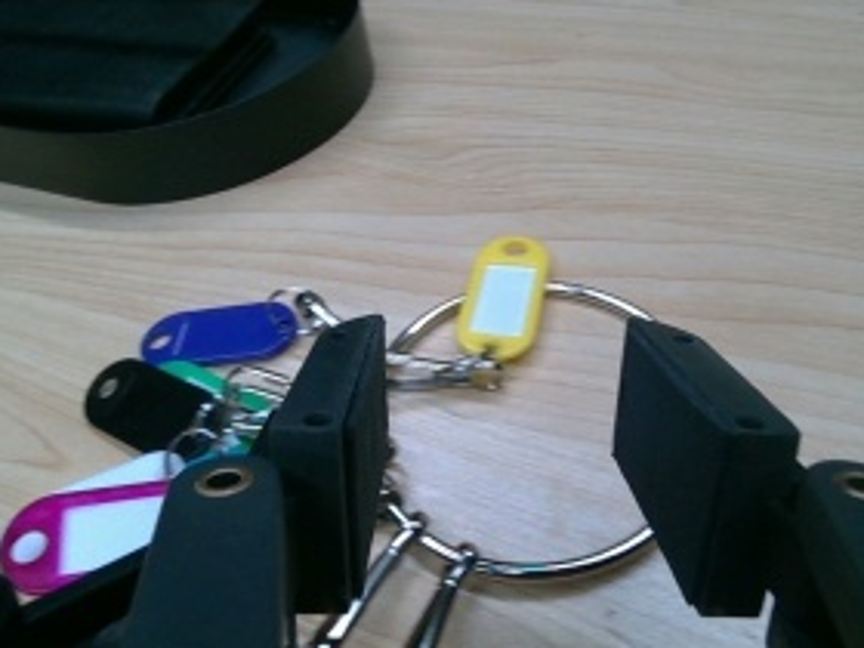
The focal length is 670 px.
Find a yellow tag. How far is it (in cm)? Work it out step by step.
Pixel: (498, 325)
Opposite edges: (471, 289), (540, 305)
Size in the image = sqrt((540 - 471)**2 + (305 - 289)**2) = 71 px
Actual size ~ 2.0 cm
Distance = focal length * actual size / size in the image = 670 * 2.0 / 71 = 18.9 cm
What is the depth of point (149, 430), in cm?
17.3
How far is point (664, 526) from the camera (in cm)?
8.9
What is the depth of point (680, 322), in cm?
18.3
